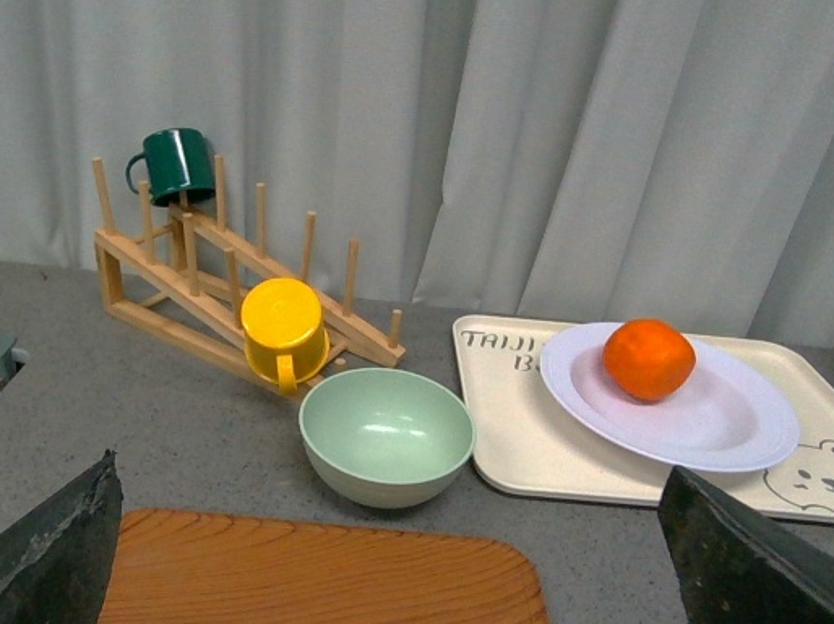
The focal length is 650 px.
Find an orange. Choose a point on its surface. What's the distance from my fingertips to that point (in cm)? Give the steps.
Where the fingertips would meet: pixel (391, 483), depth: about 10.2 cm
Orange: pixel (648, 357), depth: about 59.4 cm
Ahead = object depth - fingertip depth = 59.4 - 10.2 = 49.2 cm
Right of the fingertips: about 28.7 cm
Down from the fingertips: about -2.7 cm
Total distance = sqrt(ahead^2 + right^2 + down^2) = sqrt(49.2^2 + 28.7^2 + (-2.7)^2) = 57.0 cm
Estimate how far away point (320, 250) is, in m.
0.754
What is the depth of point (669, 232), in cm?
69.7
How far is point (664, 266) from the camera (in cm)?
71.8
